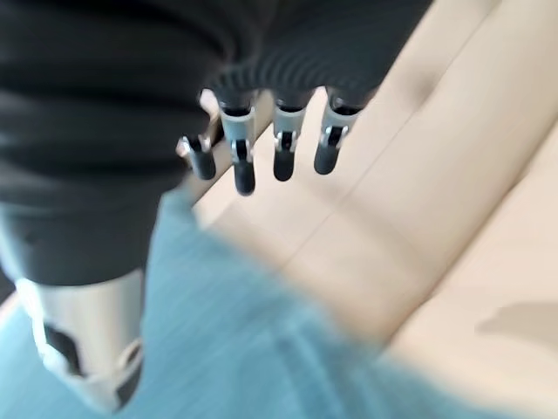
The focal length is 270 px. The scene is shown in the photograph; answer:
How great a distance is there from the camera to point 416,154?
468 millimetres

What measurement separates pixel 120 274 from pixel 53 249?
0.016m

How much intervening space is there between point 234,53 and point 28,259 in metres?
0.063

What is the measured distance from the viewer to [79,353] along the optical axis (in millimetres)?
73

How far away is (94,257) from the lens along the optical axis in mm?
65

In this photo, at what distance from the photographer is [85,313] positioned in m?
0.069

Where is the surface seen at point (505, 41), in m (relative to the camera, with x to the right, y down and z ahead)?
(0.425, -0.322, 0.482)

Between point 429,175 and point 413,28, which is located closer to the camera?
point 413,28

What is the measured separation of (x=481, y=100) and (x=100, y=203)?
61.5 centimetres

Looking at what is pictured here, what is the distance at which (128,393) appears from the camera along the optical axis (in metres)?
0.085

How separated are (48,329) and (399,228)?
470 millimetres

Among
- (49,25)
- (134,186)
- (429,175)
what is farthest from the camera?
(429,175)

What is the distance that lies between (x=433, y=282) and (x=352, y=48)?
45.8 centimetres

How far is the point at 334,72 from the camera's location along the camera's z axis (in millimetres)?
77

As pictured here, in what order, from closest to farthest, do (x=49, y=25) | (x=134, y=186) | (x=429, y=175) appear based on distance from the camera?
(x=49, y=25)
(x=134, y=186)
(x=429, y=175)

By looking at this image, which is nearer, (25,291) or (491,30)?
(25,291)

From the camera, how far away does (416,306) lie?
431mm

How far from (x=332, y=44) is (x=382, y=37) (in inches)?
0.47

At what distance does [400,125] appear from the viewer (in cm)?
47.7

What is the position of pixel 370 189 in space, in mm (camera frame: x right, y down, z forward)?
(177, -56, 465)

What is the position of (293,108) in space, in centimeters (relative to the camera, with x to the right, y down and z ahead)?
(1.5, -6.1, 14.7)

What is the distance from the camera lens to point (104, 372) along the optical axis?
77 mm

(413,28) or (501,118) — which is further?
(501,118)
